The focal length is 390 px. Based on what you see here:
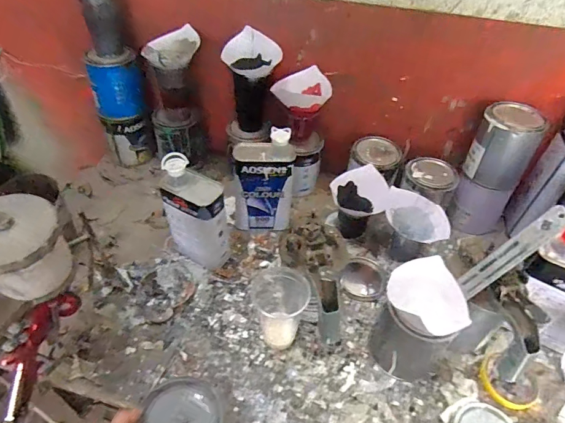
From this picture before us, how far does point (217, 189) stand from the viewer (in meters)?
0.656

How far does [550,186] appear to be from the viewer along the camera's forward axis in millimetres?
734

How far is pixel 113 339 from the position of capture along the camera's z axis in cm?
66.5

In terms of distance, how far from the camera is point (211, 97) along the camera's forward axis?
0.888m

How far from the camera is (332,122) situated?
0.857 meters

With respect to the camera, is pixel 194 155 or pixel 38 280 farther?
pixel 194 155

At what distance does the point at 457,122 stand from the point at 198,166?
589mm

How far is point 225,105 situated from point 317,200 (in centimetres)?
30.9

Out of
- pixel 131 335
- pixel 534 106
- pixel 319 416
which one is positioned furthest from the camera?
pixel 534 106

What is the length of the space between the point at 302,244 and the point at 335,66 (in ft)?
1.326

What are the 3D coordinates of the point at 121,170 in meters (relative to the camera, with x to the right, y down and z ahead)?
(-0.390, -0.099, 0.958)

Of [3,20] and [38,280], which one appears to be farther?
[3,20]

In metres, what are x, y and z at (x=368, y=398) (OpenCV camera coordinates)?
(0.131, 0.286, 0.602)

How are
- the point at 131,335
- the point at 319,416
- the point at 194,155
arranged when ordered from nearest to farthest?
the point at 319,416
the point at 131,335
the point at 194,155

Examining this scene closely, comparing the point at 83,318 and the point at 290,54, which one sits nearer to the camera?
the point at 83,318

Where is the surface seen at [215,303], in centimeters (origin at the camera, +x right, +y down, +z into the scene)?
(-12.1, 16.7, 71.2)

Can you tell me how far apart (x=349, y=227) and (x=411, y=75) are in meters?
0.330

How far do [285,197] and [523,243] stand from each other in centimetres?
41.5

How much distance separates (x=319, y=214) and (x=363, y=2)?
441 mm

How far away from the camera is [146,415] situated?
1.633 feet

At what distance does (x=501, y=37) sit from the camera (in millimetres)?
716

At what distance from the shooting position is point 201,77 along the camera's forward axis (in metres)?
0.843

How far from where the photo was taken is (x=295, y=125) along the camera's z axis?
839mm
